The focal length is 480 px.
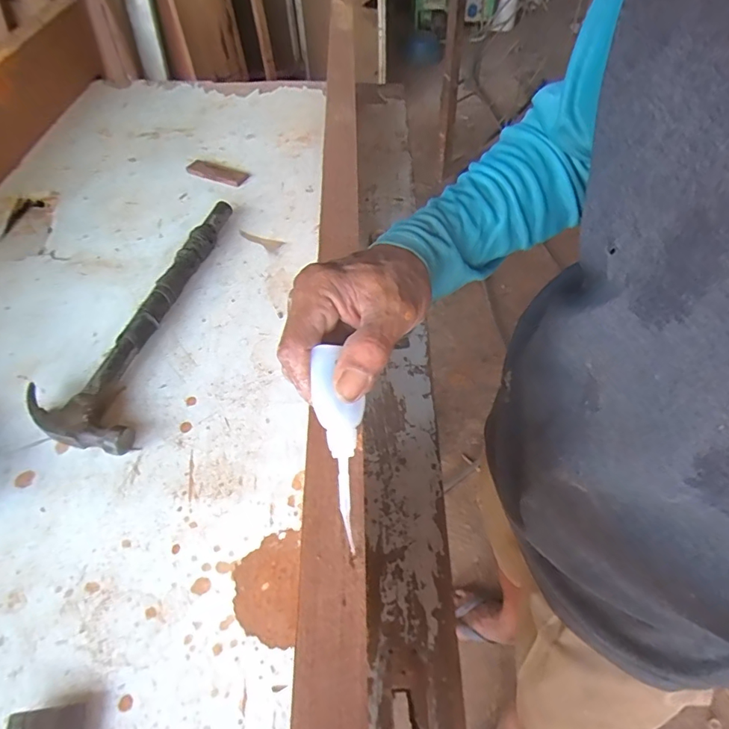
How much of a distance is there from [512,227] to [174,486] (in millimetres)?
355

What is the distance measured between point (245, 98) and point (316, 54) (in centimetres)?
169.8

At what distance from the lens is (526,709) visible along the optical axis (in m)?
0.592

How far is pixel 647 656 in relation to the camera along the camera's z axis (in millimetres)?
428

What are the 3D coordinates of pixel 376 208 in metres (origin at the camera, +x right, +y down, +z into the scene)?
(0.015, -0.206, 0.629)

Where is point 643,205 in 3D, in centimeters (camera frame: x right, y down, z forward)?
(15.0, -8.6, 25.8)

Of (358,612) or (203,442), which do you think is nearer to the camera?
(358,612)

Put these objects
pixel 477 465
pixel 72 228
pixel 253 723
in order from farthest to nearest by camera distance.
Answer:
pixel 477 465, pixel 72 228, pixel 253 723

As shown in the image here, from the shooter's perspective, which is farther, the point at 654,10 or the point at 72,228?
the point at 72,228

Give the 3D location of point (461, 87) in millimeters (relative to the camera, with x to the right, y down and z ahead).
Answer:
(385, -1092, 1889)

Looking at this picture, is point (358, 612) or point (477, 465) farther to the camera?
point (477, 465)

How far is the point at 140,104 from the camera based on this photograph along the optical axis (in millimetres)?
773

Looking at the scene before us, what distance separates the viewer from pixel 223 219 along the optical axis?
59.3 centimetres

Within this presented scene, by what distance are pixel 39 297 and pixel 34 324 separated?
0.042 meters

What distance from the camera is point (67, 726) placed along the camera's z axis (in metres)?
0.309

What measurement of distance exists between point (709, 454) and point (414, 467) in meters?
0.221

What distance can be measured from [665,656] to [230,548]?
1.272 feet

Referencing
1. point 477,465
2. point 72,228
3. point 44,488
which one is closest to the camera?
point 44,488

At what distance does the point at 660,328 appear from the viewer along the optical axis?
264 mm

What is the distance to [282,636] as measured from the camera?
13.34 inches

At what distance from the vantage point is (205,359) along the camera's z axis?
486mm

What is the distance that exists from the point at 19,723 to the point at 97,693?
44 mm

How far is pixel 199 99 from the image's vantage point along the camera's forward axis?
2.599 feet
